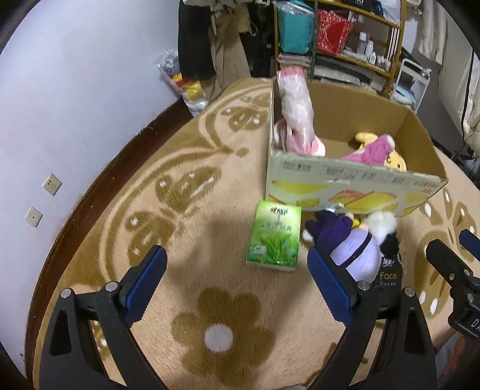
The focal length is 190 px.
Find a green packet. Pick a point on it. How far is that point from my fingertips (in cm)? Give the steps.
Where the fingertips would meet: at (237, 244), depth ≈ 13.1 cm
Green packet: at (275, 235), depth ≈ 19.1 cm
Ahead = object depth - fingertip depth = 19.1 - 13.1 = 6.0 cm
Right of the fingertips ≈ 4.1 cm
Down from the fingertips ≈ 0.7 cm
Total distance = √(ahead² + right² + down²) = √(6.0² + 4.1² + 0.7²) = 7.3 cm
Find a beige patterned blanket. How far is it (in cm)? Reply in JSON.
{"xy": [222, 322], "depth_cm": 17.1}
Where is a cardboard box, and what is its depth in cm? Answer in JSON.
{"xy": [312, 183], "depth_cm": 17.0}
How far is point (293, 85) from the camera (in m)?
0.17
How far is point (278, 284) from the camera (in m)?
0.19
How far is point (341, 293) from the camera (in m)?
0.06
